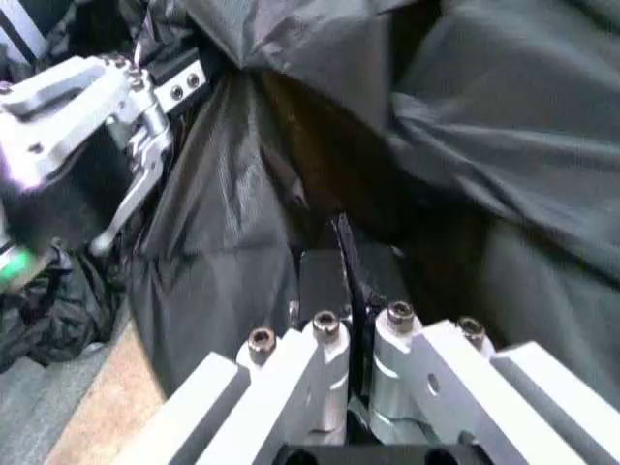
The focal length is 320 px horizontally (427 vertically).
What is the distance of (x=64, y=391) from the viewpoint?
2.083 ft

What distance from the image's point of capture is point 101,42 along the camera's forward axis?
2.630 ft

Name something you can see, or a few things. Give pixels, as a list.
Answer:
- bag (320, 174)

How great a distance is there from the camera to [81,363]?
65.6cm

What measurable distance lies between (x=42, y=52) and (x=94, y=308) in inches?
19.10

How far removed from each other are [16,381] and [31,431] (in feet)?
0.38

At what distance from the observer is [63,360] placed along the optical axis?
0.66 metres

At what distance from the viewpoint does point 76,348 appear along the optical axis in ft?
2.11

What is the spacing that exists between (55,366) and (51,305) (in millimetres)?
111

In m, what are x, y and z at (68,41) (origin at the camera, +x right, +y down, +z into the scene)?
(-0.582, -0.355, 0.772)

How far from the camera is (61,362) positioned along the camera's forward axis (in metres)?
0.66

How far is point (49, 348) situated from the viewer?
2.074 ft

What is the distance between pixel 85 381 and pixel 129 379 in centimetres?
10.1

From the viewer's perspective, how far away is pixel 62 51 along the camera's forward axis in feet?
2.48

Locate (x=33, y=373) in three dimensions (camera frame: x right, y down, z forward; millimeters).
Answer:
(-581, 224, 671)
